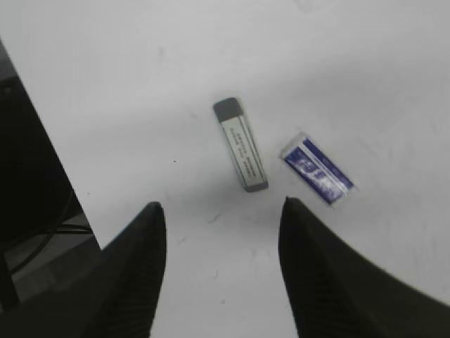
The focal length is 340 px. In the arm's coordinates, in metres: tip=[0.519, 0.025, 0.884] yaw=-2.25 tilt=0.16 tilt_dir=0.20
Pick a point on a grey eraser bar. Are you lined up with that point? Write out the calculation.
Grey eraser bar: at (240, 144)
Spot straight below the gripper: (240, 146)
Error right in the image ≈ 0.001 m
Error up in the image ≈ 0.001 m
Image right, in the arm's axes = (cos(yaw), sin(yaw)) = (cos(-2.25), sin(-2.25)) = (-0.628, -0.778)
Image up, in the arm's axes = (-sin(yaw), cos(yaw)) = (0.778, -0.628)
Move = error right × image right + error up × image up = 0.001 × (-0.628, -0.778) + 0.001 × (0.778, -0.628) = (0.000, -0.001) m
New position = tip + move = (0.519, 0.025) + (0.000, -0.001) = (0.519, 0.024) m
Distance to move = √(0.000² + (-0.001)²) = 0.001 m
Lined up (within 0.02 m)? 0.001 < 0.02, so yes
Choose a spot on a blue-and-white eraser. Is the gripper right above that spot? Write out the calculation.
Blue-and-white eraser: at (318, 170)
Spot straight below the gripper: (240, 146)
Error right in the image ≈ 0.049 m
Error up in the image ≈ -0.013 m
Image right, in the arm's axes = (cos(yaw), sin(yaw)) = (cos(-2.25), sin(-2.25)) = (-0.628, -0.778)
Image up, in the arm's axes = (-sin(yaw), cos(yaw)) = (0.778, -0.628)
Move = error right × image right + error up × image up = 0.049 × (-0.628, -0.778) + (-0.013) × (0.778, -0.628) = (-0.041, -0.030) m
New position = tip + move = (0.519, 0.025) + (-0.041, -0.030) = (0.478, -0.005) m
Distance to move = √((-0.041)² + (-0.030)²) = 0.051 m
Lined up (within 0.02 m)? 0.051 ≥ 0.02, so no
